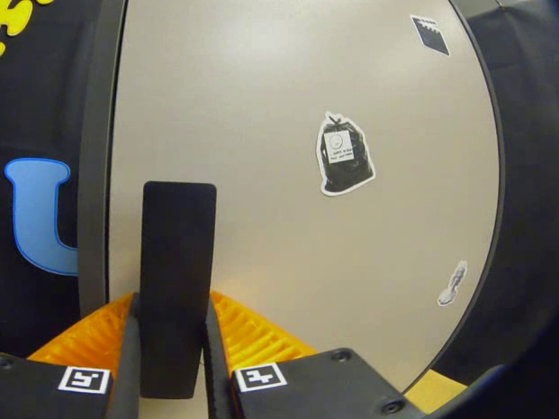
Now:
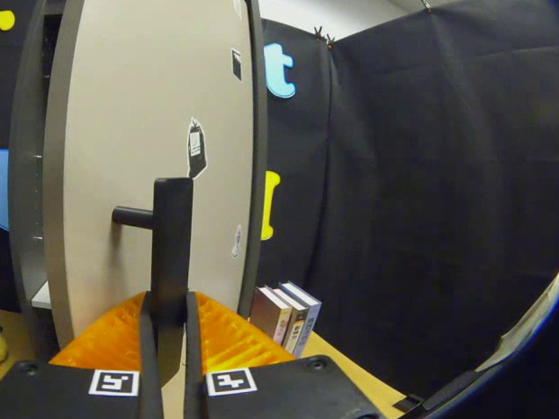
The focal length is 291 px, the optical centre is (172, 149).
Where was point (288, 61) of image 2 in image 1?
hidden
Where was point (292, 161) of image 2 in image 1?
hidden
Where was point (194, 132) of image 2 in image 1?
moved
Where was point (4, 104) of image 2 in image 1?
[41, 96]
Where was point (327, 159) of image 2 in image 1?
hidden
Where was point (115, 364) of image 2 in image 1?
on the gripper
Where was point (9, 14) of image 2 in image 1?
out of view
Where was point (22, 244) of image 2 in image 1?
hidden
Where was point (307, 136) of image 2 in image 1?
hidden
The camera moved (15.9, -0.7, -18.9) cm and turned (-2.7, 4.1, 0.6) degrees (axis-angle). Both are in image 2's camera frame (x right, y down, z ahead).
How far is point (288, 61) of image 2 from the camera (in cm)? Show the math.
Same point in image 1: hidden, so can't triangulate
Depth ≈ 101.6 cm
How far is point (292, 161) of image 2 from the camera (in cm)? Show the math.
Same point in image 1: hidden, so can't triangulate
Depth ≈ 98.3 cm
